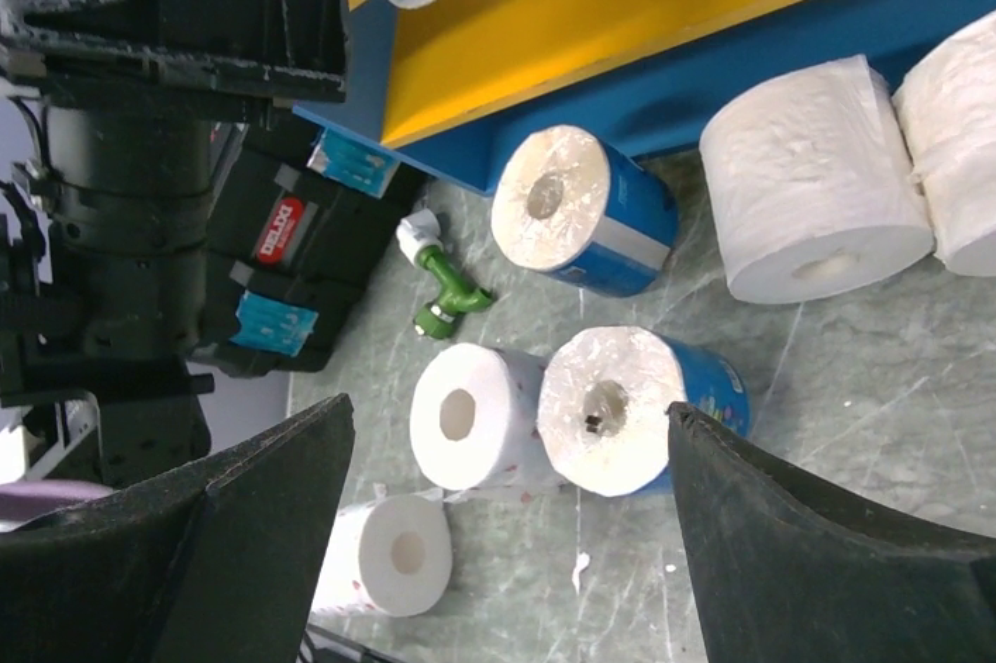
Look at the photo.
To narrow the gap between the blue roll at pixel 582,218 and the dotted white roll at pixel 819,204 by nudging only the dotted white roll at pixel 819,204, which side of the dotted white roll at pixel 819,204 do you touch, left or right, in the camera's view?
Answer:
right
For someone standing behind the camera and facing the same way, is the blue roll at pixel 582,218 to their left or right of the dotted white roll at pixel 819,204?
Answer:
left
